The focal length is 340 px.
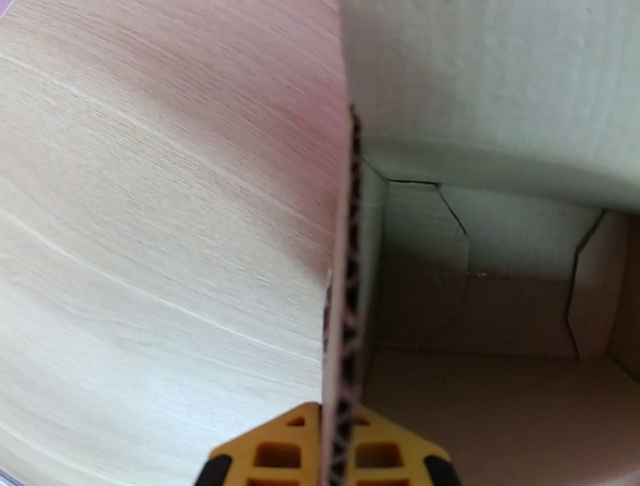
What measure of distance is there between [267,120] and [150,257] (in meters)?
0.116

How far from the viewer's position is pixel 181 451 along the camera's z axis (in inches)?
8.24

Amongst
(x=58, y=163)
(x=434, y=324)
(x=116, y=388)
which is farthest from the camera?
(x=434, y=324)

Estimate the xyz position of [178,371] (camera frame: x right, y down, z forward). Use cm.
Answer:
(-10.1, 8.4, 20.4)

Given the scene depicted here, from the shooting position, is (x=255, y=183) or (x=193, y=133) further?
(x=255, y=183)

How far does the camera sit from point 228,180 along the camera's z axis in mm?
203

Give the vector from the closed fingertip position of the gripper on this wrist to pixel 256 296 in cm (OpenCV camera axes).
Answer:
(-4.8, -1.7, 13.0)

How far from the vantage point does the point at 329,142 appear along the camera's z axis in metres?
0.226

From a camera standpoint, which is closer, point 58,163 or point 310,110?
point 58,163

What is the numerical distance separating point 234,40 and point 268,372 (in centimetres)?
23.6

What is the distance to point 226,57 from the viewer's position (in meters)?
0.188

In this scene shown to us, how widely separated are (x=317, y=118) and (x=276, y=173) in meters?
0.048

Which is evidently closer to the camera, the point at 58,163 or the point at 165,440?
the point at 58,163

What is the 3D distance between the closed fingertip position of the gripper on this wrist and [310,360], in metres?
0.158

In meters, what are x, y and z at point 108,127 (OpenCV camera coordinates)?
(-0.136, -0.076, 0.165)

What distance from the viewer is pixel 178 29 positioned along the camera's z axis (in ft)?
0.558

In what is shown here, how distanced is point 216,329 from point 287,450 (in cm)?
15.7

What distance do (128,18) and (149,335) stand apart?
0.219 metres

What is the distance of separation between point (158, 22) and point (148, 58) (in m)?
0.030

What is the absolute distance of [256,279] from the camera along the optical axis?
219mm

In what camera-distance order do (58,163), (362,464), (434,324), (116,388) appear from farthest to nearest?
(434,324) > (116,388) > (58,163) > (362,464)

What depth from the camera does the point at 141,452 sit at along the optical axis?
195 mm

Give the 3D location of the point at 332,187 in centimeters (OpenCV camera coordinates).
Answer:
(0.5, -4.3, 23.2)

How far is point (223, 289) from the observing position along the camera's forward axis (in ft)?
0.691

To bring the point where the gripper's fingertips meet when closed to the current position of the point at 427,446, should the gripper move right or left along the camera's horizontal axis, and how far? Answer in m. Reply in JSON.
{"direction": "right", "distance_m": 0.021}

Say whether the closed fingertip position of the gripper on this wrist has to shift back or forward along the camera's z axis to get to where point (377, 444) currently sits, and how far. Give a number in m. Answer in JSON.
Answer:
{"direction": "back", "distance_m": 0.023}

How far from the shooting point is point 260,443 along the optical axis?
0.217ft
